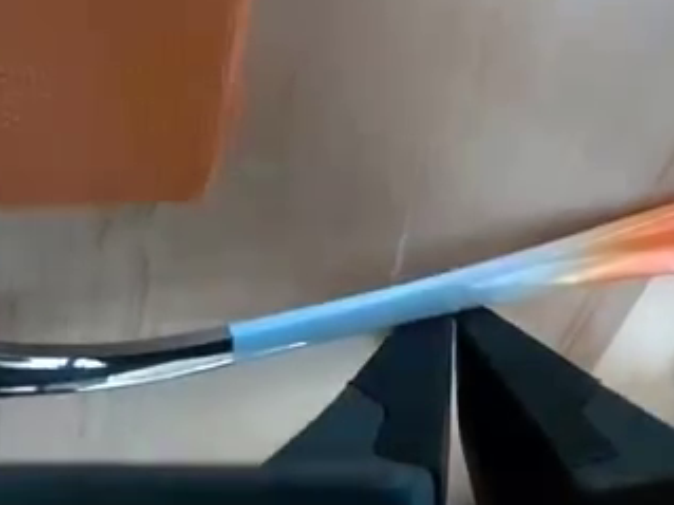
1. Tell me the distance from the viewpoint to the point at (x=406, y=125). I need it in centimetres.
Approximately 8cm.
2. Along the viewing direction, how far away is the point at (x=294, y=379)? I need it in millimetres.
Approximately 110mm.
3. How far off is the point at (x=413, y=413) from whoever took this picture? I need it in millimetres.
Approximately 68mm.
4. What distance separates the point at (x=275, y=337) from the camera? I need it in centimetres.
Approximately 9cm.
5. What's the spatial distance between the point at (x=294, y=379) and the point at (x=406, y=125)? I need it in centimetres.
Approximately 5cm.
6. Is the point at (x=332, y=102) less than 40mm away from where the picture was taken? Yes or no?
No.
